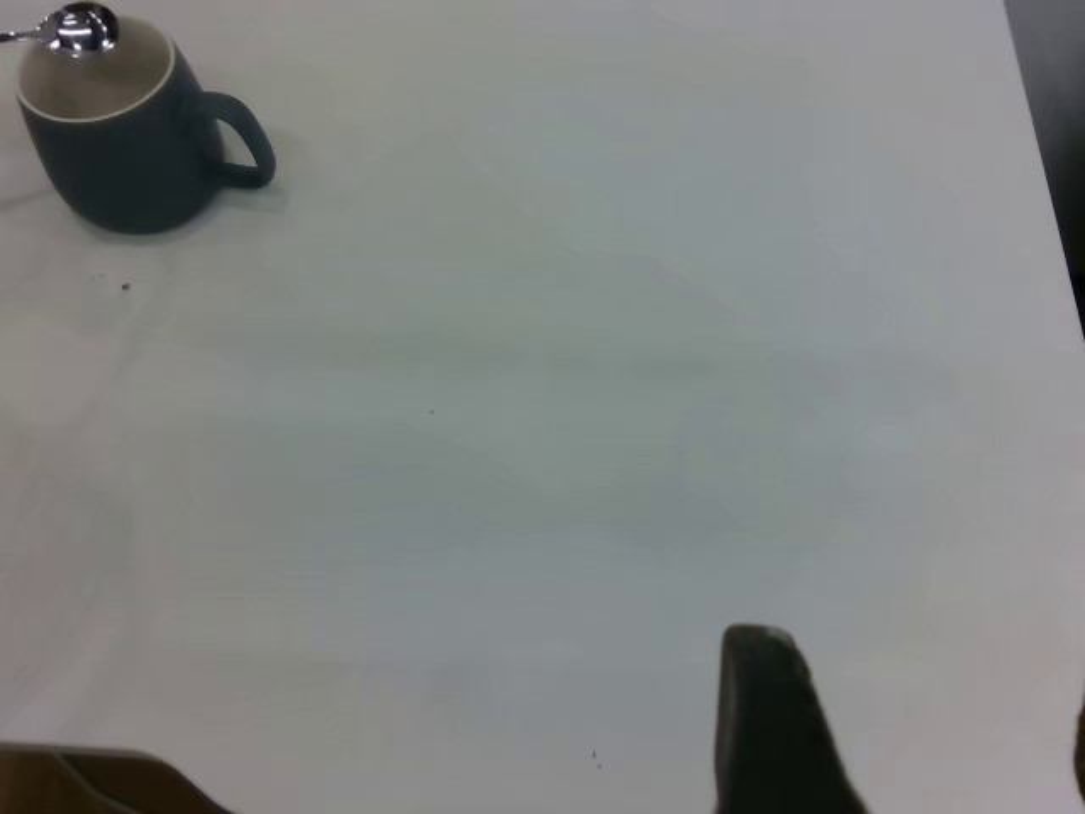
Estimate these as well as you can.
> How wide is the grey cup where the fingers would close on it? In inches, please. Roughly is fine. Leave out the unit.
4
